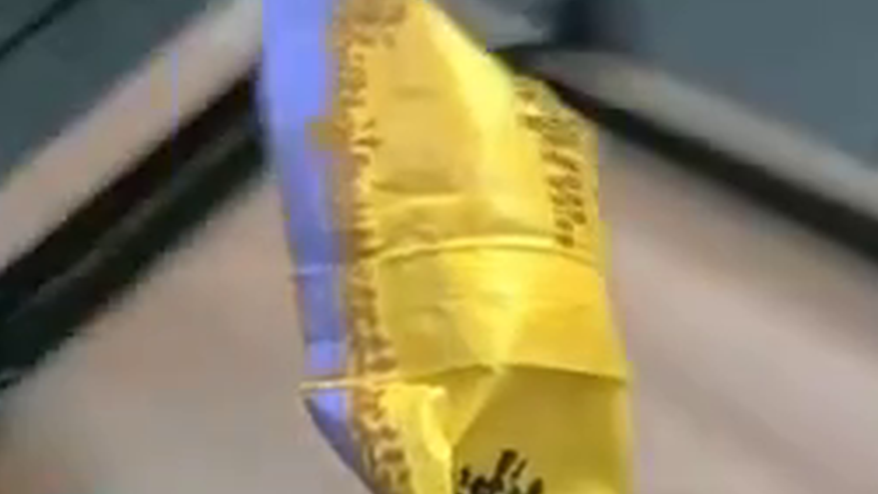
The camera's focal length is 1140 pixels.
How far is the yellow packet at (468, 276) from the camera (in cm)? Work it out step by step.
Actual size ~ 3.2 cm
Endpoints: (299, 302), (607, 255)
Apparent size = sqrt((607 - 299)**2 + (302 - 255)**2) = 312 px
Distance from the camera = focal length * actual size / apparent size = 1140 * 3.2 / 312 = 11.7 cm
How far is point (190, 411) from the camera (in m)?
0.576
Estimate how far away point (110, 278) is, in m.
0.660
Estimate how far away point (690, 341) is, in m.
0.482
